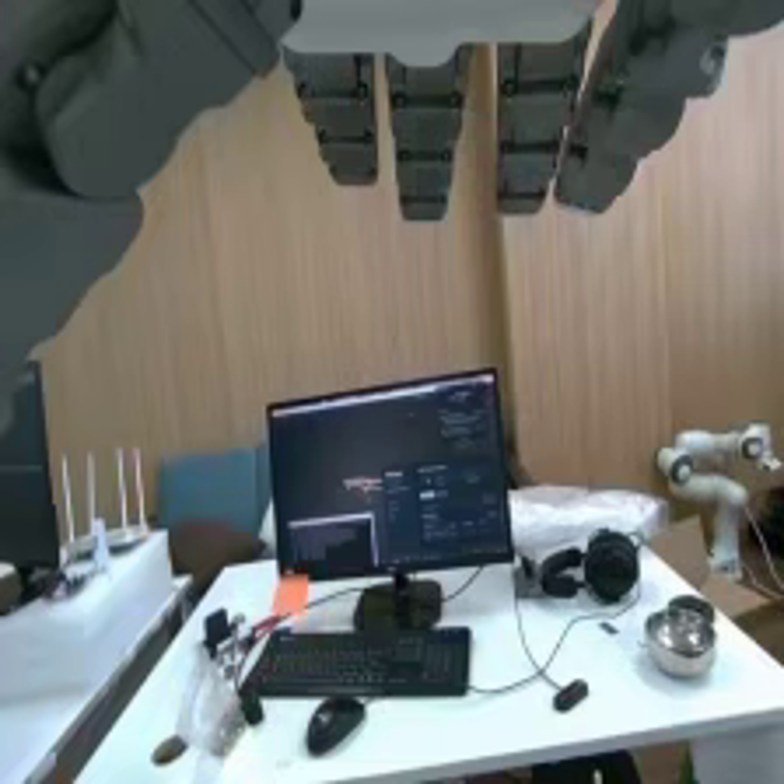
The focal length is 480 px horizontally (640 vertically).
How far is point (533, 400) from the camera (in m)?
2.653
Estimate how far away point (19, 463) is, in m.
1.030
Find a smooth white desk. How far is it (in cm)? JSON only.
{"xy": [523, 705], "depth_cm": 81.6}
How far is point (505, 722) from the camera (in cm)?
78.6
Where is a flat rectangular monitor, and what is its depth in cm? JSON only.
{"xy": [390, 481], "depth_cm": 110.6}
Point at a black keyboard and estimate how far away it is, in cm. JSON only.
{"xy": [358, 663], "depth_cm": 95.1}
